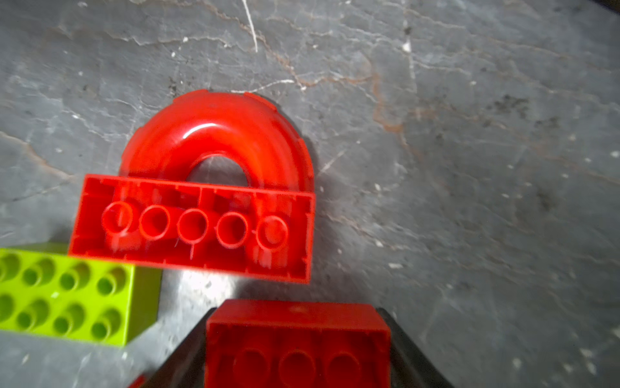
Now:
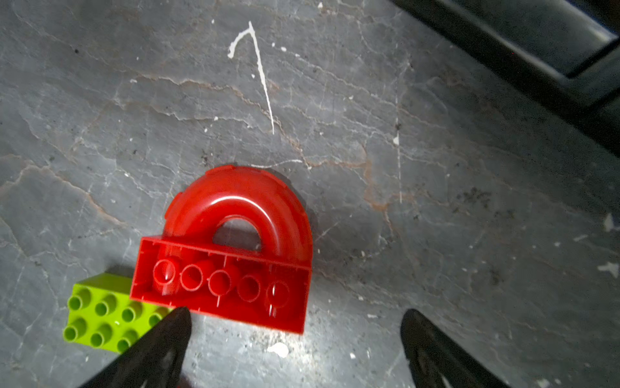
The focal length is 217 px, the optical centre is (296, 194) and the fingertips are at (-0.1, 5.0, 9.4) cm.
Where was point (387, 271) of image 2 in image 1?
[410, 206]
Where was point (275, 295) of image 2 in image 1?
[267, 235]
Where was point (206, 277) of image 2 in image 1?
[175, 219]
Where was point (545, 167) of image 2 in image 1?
[590, 64]
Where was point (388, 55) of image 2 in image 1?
out of view
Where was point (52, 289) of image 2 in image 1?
out of view
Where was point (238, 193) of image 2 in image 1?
[214, 119]
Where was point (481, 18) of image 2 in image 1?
out of view
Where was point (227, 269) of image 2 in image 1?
[202, 208]
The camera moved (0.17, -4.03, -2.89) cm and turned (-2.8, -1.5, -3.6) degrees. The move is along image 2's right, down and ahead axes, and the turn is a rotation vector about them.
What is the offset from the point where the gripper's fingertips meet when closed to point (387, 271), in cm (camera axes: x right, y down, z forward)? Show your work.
Match in image 1: (410, 206)
Lens distortion: small
Without the rotation = (410, 206) rotated by (2.8, 1.5, 3.6) degrees = (416, 203)
Disparity in y = 203 - 271 = -68 px
Pixels from centre = 203 - 194 = 9 px
Depth = (focal length * move down - pixels from centre * move ahead) / disparity = (217 * (-4.03) - 9 * (-2.89)) / (-68) = (-874.51 - (-26.01)) / (-68) = -848.5 / (-68) = 12.5 cm
Right of the camera ≈ 5.3 cm
Down from the camera ≈ 4.2 cm
From the fingertips = (right, down, depth) - fingertips = (5.3, 4.2, 12.5) - (-0.1, 5.0, 9.4) = (5.4, -0.8, 3.1) cm
Would the fingertips close on that exact spot? no
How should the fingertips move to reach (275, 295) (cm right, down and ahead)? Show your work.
Match in image 1: (267, 235)
Lens distortion: small
Without the rotation = (267, 235) rotated by (2.8, 1.5, 3.6) degrees = (271, 222)
Disparity in y = 222 - 295 = -73 px
Pixels from centre = 222 - 194 = 28 px
Depth = (focal length * move down - pixels from centre * move ahead) / disparity = (217 * (-4.03) - 28 * (-2.89)) / (-73) = (-874.51 - (-80.92)) / (-73) = -793.59 / (-73) = 10.9 cm
Right of the camera ≈ -1.1 cm
Down from the camera ≈ 4.8 cm
From the fingertips = (right, down, depth) - fingertips = (-1.1, 4.8, 10.9) - (-0.1, 5.0, 9.4) = (-1.0, -0.2, 1.5) cm
Would the fingertips close on that exact spot? maybe
